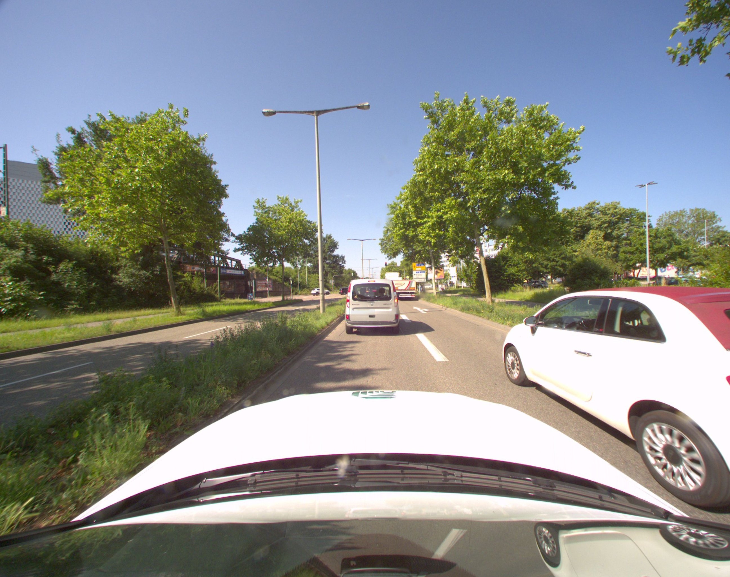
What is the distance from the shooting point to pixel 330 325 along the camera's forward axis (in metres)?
10.0

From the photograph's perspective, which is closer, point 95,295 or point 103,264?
point 95,295

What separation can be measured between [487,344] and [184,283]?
36.4 m

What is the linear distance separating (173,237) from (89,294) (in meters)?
11.3

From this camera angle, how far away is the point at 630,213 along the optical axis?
69.7 meters

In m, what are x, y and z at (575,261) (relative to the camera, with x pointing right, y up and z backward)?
(14.57, 1.77, -19.34)

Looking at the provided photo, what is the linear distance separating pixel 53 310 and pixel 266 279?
3970 cm

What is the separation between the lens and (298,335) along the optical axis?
6.95 metres

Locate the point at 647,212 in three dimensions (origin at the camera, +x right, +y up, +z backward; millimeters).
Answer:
(70755, 18635, -69799)

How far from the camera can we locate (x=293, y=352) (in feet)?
19.1

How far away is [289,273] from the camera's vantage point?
7557cm

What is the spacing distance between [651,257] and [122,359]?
50001 mm

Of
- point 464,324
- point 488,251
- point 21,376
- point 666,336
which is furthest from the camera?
point 488,251

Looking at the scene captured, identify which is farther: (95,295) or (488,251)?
(488,251)

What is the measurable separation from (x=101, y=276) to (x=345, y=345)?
2964cm

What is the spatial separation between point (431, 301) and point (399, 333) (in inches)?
631

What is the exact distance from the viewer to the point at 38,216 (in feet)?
215

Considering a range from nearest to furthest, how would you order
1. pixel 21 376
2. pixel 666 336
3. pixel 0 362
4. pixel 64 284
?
pixel 666 336, pixel 21 376, pixel 0 362, pixel 64 284

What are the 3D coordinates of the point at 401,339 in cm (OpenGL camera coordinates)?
(91, -150, -784)

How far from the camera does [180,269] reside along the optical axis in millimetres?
28177

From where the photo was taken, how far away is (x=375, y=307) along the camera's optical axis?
820cm

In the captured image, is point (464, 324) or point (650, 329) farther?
point (464, 324)

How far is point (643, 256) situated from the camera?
113 feet
